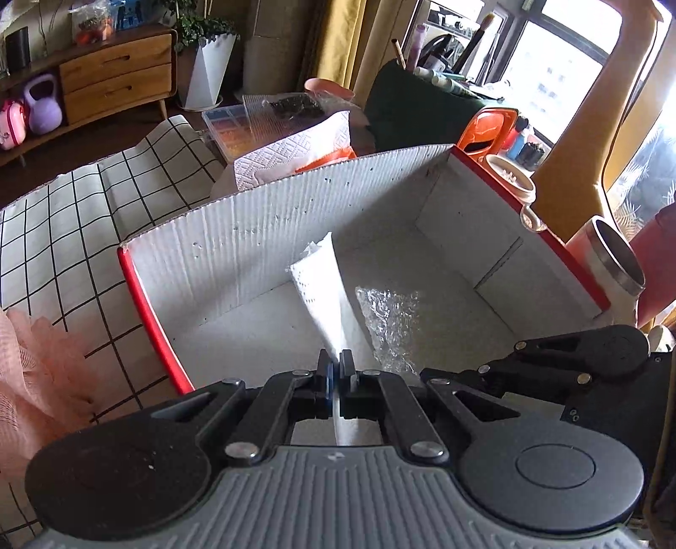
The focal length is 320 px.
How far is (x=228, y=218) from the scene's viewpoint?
15.7 cm

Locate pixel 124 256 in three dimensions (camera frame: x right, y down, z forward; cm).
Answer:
(-9.2, -1.0, 11.6)

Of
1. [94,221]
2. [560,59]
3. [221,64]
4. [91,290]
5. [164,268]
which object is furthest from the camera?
[560,59]

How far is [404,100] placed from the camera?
309mm

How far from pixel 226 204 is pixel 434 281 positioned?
8.09 inches

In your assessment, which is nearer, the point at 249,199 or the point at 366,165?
the point at 249,199

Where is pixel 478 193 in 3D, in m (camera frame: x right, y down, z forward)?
(0.126, -0.076, 0.249)

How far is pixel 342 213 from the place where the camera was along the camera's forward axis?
22.7 centimetres

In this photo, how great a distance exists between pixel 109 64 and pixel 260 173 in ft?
4.101

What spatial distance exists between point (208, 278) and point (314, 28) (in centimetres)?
140.4

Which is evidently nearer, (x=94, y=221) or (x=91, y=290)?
(x=91, y=290)

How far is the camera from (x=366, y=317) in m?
0.248

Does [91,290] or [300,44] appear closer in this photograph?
[91,290]

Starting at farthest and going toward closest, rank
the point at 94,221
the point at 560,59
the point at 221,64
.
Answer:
the point at 560,59
the point at 221,64
the point at 94,221

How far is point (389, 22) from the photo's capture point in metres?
1.043

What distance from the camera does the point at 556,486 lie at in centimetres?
3.8

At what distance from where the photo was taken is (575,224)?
2.309ft

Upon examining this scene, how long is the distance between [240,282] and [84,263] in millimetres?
159

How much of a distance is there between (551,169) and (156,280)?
3.189ft

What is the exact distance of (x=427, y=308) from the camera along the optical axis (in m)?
0.267

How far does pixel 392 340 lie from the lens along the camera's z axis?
241 millimetres

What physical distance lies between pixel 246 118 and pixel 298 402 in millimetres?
334

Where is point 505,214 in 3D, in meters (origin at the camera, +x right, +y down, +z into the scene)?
(0.144, -0.056, 0.236)
